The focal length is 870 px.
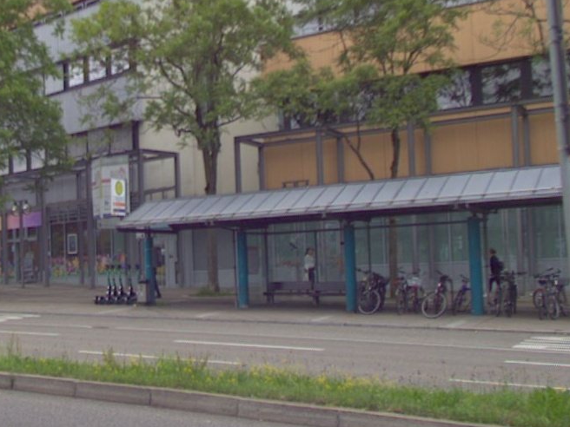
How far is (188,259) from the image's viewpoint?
37830 mm

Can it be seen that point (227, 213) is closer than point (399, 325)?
No

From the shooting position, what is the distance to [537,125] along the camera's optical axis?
32.8 meters

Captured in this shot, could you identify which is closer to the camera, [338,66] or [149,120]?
[338,66]

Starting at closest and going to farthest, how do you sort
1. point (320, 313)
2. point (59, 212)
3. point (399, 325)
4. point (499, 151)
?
point (399, 325), point (320, 313), point (499, 151), point (59, 212)

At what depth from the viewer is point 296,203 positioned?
81.6 feet

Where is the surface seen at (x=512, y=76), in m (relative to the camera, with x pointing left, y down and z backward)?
(-8.00, -4.83, -34.33)

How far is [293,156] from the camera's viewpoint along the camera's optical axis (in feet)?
119

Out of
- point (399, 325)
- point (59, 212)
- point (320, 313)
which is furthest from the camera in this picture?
point (59, 212)

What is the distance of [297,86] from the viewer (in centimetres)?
2672

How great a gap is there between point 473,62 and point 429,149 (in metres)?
3.35

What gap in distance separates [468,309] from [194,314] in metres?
7.65

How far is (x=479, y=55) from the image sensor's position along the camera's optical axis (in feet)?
111

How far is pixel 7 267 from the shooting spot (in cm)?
4167

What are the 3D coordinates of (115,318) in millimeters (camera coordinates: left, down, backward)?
(4875, 2977, -24685)

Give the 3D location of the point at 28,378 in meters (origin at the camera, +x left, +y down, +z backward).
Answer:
(2.76, 1.74, -8.99)

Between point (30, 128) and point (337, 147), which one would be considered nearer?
point (30, 128)

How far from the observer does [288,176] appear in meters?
36.3

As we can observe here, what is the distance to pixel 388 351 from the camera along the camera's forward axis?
52.3 ft

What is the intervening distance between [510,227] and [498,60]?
7815 mm

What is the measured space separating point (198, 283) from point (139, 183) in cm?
511

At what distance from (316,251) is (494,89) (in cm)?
1268

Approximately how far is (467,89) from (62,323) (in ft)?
79.0
